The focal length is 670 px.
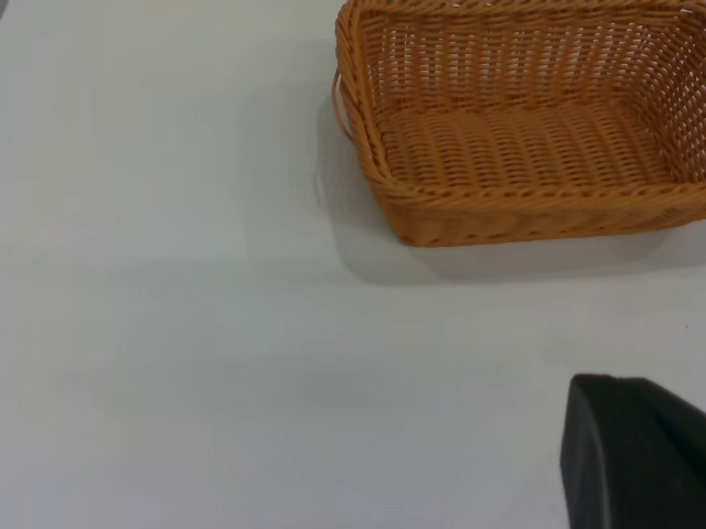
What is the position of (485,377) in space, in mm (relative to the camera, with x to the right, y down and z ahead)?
(81, 68, 437)

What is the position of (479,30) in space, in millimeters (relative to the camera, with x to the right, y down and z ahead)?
(100, -205, 572)

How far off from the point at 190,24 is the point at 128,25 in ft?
0.182

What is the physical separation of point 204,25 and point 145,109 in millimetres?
111

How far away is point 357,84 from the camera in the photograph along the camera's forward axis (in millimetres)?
495

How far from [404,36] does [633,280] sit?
27.3 centimetres

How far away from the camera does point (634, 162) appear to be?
22.72 inches

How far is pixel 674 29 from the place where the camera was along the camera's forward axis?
0.575 m

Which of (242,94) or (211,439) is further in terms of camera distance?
(242,94)

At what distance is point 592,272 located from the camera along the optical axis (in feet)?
1.558

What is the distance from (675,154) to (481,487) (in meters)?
0.338

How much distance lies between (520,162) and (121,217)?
32.3 centimetres

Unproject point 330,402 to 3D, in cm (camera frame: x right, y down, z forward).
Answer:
(-1.9, 8.3, 42.9)

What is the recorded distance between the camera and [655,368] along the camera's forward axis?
0.441 metres

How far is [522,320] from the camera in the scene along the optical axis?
17.85 inches

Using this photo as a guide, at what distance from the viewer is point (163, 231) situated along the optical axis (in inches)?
19.51

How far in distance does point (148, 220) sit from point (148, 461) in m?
0.179

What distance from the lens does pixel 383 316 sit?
0.459m

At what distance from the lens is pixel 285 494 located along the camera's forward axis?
0.402 meters
